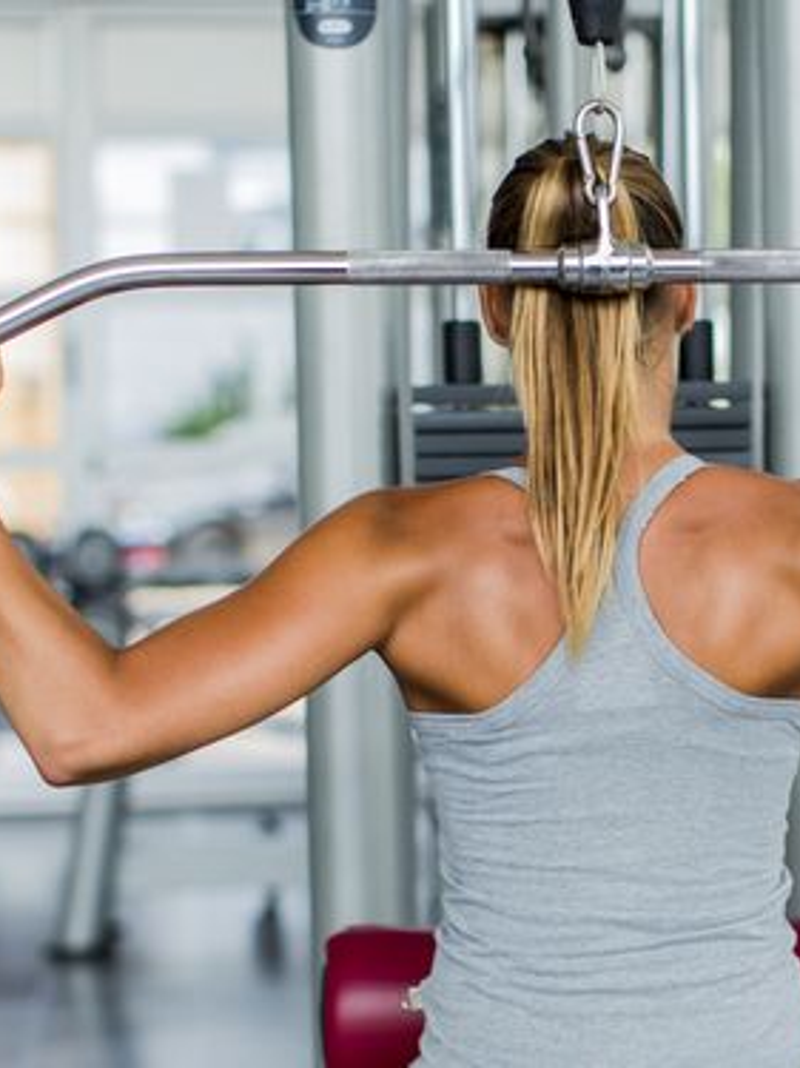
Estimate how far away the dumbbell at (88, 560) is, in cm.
457.8
